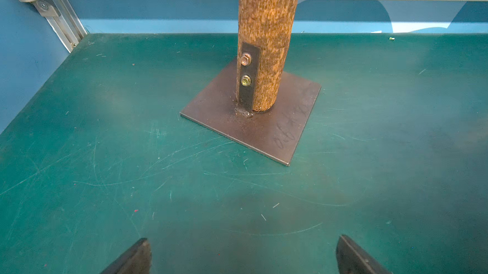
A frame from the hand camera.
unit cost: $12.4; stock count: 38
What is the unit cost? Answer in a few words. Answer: $12.4
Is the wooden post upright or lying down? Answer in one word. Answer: Upright
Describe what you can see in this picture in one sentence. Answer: A round wooden post bolted to a flat, dark brown square base stands on a scratched green surface, with a blue wall behind it and dark gripper tips at the bottom edge.
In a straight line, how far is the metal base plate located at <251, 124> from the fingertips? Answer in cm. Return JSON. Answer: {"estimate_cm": 13.9}
